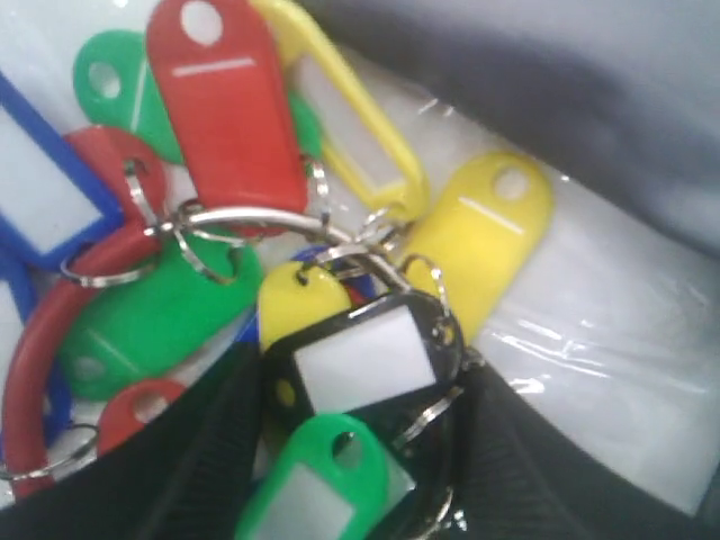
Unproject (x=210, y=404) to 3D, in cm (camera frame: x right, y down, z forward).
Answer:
(-2.4, 2.6, 8.9)

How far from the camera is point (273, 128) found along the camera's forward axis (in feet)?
0.303

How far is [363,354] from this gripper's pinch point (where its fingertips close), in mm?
32

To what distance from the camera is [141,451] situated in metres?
0.076

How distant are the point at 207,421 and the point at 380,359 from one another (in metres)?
0.029

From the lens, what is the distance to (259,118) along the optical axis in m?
0.092

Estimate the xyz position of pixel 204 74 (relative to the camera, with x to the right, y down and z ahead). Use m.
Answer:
(-0.024, -0.027, 0.088)

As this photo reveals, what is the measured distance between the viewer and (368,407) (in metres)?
0.092

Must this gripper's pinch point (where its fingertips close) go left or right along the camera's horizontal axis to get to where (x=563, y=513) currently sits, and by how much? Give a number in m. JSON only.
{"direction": "right", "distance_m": 0.024}

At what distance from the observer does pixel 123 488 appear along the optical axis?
66 millimetres

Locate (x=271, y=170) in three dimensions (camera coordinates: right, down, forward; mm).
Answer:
(-15, -13, 94)

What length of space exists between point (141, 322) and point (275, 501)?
41mm

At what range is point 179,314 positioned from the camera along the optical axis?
0.345 ft

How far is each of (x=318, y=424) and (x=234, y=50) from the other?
61 mm

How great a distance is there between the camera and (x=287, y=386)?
9.3cm

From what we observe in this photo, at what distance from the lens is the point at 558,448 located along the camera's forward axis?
0.082 metres

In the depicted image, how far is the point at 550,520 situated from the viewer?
0.067 m

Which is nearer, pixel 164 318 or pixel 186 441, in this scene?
pixel 186 441

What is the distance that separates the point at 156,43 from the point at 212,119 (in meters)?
0.014

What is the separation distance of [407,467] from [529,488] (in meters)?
0.025

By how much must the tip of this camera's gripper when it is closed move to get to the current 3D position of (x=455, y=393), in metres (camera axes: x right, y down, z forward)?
(0.017, -0.007, -0.026)

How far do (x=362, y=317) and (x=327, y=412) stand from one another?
1.7 centimetres

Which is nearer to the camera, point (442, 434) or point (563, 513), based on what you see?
point (563, 513)

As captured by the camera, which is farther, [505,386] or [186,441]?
[505,386]
